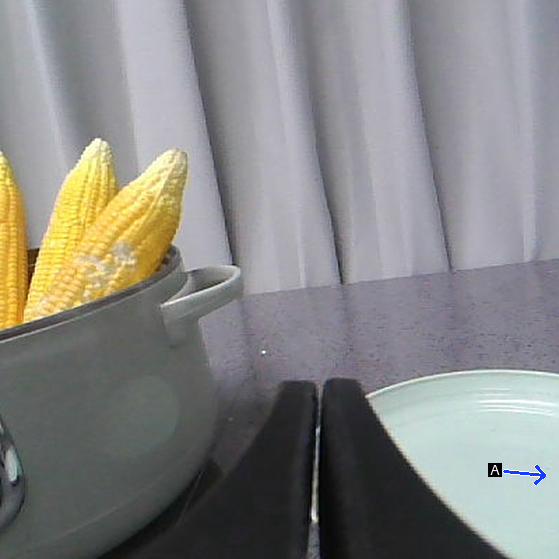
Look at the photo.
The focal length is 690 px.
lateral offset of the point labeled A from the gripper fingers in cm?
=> That's 11.8 cm right.
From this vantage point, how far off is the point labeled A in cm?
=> Somewhere near 36.5 cm.
